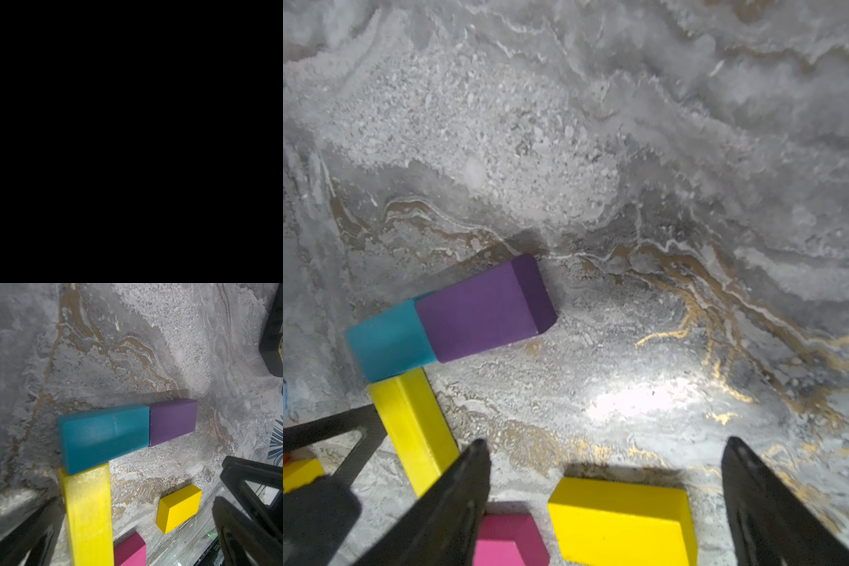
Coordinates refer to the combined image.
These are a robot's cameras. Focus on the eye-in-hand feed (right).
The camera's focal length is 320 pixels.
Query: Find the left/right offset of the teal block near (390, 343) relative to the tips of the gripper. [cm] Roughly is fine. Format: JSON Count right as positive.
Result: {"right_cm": -11}
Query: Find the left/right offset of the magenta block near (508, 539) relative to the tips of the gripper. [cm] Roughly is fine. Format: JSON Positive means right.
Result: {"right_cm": -5}
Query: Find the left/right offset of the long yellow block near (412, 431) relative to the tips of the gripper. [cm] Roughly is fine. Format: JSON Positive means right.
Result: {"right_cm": -11}
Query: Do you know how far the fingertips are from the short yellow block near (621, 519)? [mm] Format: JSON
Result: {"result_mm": 56}
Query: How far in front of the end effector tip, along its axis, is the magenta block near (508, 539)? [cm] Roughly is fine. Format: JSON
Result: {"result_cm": 3}
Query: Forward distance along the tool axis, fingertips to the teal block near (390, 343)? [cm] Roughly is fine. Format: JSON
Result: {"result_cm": 6}
